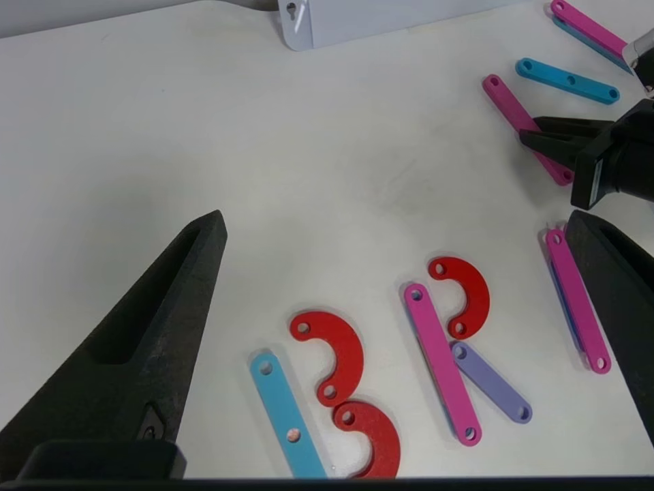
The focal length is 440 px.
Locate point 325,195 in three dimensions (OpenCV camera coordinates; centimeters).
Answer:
(0.0, -4.1, 36.2)

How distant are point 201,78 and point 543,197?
1.051ft

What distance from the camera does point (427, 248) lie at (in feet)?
1.199

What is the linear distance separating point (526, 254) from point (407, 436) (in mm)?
186

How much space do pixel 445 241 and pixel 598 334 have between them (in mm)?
156

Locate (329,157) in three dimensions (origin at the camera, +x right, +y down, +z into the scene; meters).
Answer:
(0.003, -0.074, 0.370)

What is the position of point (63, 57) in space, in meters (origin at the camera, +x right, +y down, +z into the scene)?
(-0.205, -0.147, 0.357)

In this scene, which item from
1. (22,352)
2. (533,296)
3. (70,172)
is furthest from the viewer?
(533,296)

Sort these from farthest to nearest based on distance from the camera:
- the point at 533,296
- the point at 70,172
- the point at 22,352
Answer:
the point at 533,296 > the point at 70,172 > the point at 22,352

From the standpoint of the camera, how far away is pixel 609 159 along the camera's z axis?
328 millimetres

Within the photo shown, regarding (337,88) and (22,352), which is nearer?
(22,352)

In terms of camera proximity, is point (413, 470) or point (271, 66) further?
point (271, 66)

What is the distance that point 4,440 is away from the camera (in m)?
0.066

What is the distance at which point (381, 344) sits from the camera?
13.46 inches

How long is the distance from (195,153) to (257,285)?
11.6cm

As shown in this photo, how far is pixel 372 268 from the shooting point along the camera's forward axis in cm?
35.4

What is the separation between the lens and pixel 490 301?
364mm

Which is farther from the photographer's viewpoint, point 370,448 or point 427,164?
point 427,164

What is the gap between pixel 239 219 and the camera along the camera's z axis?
1.139 feet

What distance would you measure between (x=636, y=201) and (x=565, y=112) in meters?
0.113

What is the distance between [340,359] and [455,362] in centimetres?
9.3

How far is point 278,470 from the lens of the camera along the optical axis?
0.311 meters

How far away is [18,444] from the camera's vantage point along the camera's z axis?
66 millimetres
